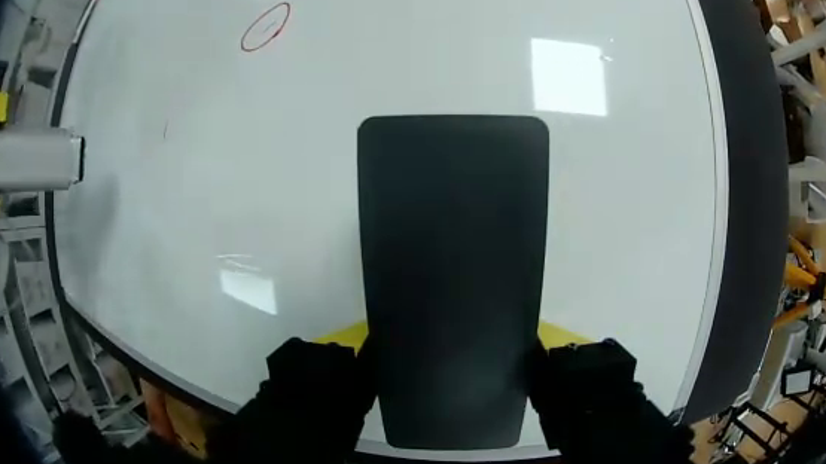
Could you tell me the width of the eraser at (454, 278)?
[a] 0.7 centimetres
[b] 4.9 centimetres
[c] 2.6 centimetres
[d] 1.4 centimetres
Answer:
[b] 4.9 centimetres
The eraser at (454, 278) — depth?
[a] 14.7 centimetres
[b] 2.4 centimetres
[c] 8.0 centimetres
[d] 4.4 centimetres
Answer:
[c] 8.0 centimetres
